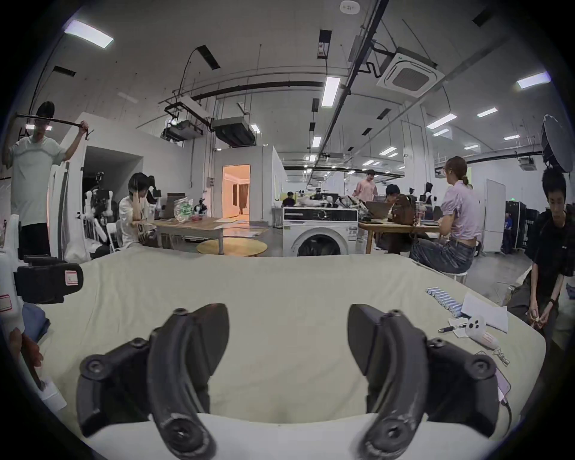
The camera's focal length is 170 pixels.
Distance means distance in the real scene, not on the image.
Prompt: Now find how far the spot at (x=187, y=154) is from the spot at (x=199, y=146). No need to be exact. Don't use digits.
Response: Fifty-five centimetres

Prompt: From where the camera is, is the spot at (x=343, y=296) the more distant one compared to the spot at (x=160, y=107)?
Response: No

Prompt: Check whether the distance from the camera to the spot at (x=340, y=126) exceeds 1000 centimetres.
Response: No

